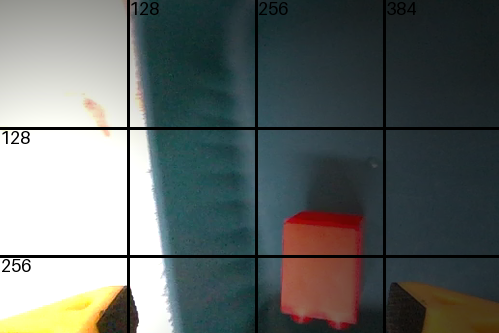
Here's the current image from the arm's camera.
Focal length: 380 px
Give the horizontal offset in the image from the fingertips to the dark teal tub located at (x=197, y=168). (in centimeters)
3.1 cm left
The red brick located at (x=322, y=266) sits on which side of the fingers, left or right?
right
